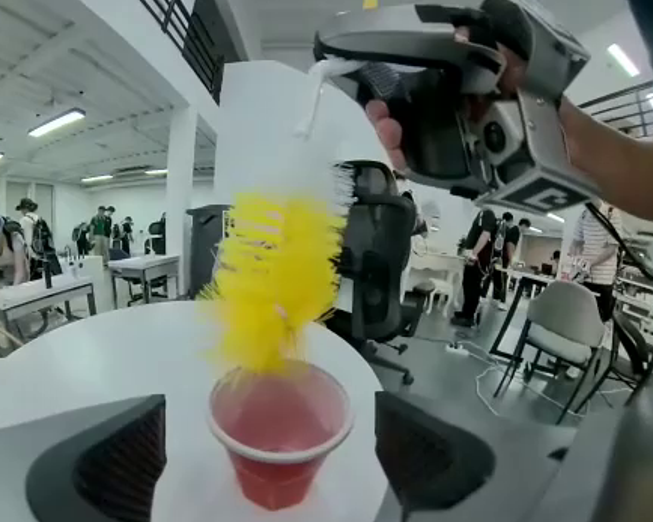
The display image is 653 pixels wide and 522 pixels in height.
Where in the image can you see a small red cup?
(279, 433)

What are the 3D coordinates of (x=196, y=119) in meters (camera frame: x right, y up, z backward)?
(-1.526, 1.841, -2.329)

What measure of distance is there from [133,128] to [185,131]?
4.417ft

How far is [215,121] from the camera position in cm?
288.8

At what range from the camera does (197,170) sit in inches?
195.75

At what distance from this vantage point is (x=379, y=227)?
0.980m

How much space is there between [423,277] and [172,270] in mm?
3436

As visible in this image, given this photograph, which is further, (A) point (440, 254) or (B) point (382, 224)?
(A) point (440, 254)

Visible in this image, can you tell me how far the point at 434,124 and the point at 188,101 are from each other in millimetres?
3096

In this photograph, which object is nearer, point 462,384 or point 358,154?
point 462,384

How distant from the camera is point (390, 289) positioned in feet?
3.397

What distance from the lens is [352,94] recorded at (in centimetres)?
15.1

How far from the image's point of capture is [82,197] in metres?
3.726

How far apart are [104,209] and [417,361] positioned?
23.753 feet

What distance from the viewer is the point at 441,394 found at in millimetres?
1243

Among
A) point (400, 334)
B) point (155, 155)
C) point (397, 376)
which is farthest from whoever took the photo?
point (155, 155)

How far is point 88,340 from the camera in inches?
8.75

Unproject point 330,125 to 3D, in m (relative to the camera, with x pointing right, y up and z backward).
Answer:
(0.119, 2.054, -3.266)
